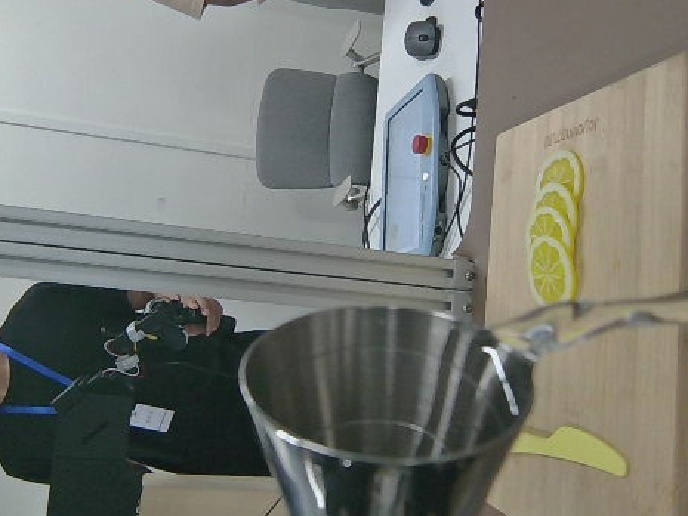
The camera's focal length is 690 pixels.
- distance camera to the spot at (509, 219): 60.6 centimetres.
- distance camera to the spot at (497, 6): 70.9 centimetres.
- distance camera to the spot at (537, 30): 62.5 centimetres.
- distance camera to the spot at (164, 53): 260.1 centimetres.
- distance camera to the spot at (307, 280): 64.3 centimetres.
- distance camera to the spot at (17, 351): 156.1 centimetres.
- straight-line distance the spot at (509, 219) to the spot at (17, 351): 132.9 centimetres.
